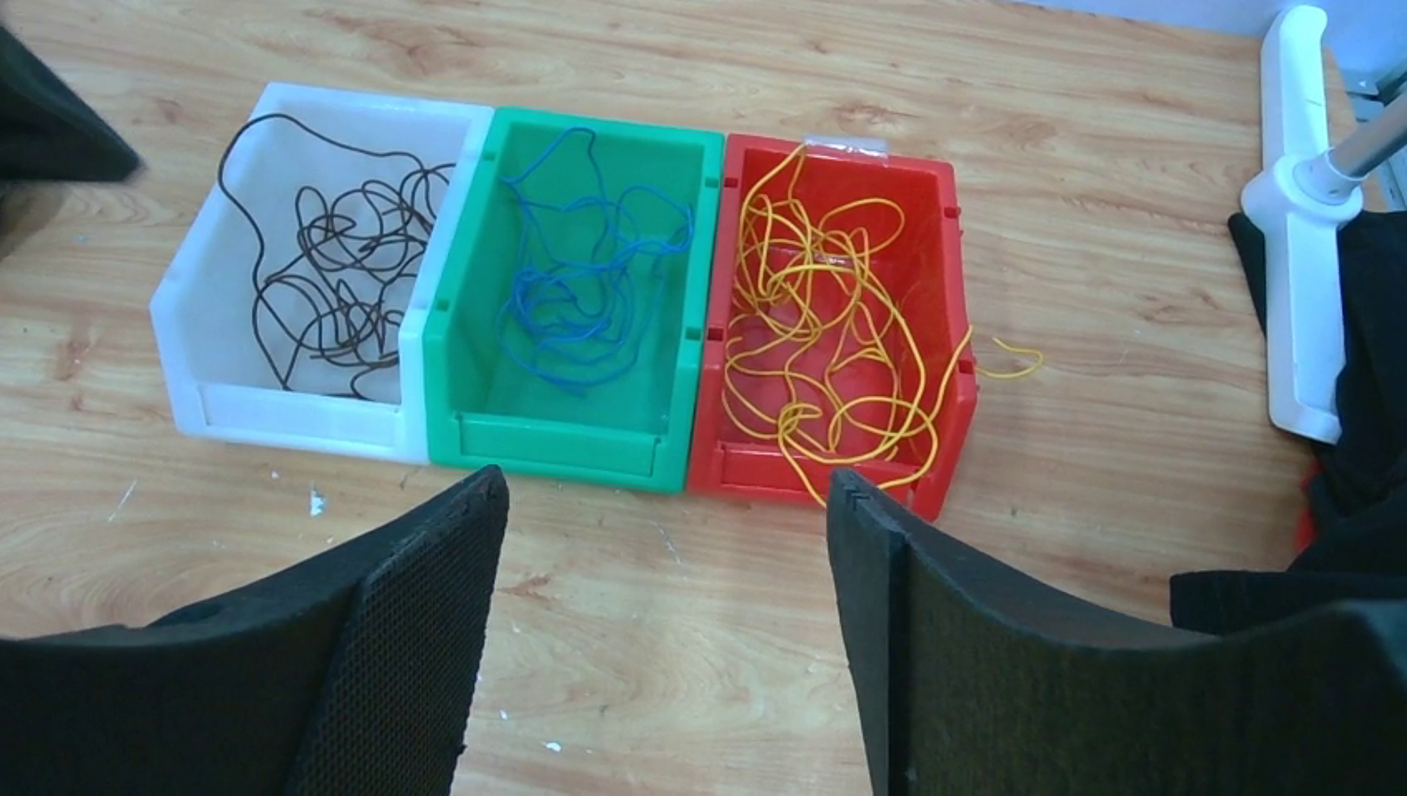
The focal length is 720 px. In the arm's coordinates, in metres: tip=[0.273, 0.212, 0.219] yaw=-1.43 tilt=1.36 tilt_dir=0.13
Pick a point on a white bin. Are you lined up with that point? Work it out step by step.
White bin: pixel (231, 405)
Going straight down, the gripper lands at: (666, 644)
Offset right in the picture: about -0.204 m
Offset up in the picture: about 0.096 m
Picture right, in the arm's axes = (cos(yaw), sin(yaw)) = (cos(-1.43), sin(-1.43)) = (0.140, -0.990)
Picture up, in the arm's axes = (-sin(yaw), cos(yaw)) = (0.990, 0.140)
Move = offset right * picture right + offset up * picture up = -0.204 * (0.140, -0.990) + 0.096 * (0.990, 0.140) = (0.066, 0.215) m
Target = tip + move = (0.273, 0.212) + (0.066, 0.215) = (0.339, 0.427) m
Distance to move = sqrt(0.066^2 + 0.215^2) = 0.225 m
Lined up (within 0.02 m)? 0.225 >= 0.02, so no
